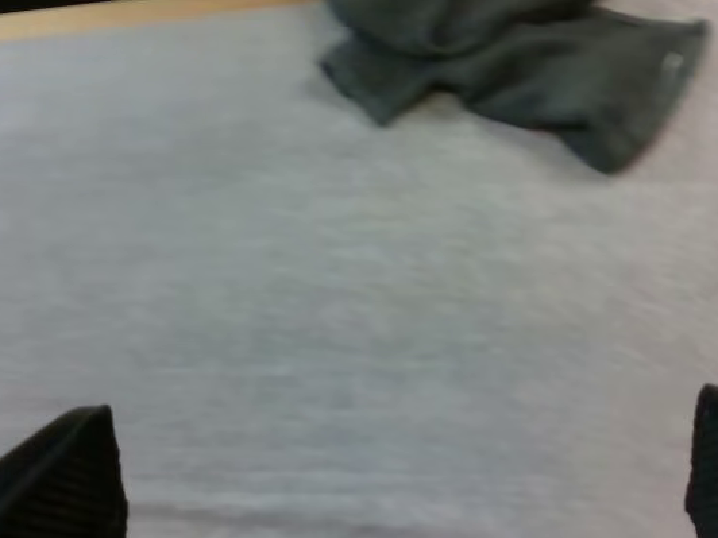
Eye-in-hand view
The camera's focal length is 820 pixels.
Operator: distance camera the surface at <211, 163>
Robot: 58.0 cm.
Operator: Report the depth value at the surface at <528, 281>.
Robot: 45.6 cm.
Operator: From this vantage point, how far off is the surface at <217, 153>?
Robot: 58.6 cm.
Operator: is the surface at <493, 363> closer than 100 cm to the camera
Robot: Yes.
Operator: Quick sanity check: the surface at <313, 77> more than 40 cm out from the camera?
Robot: Yes.
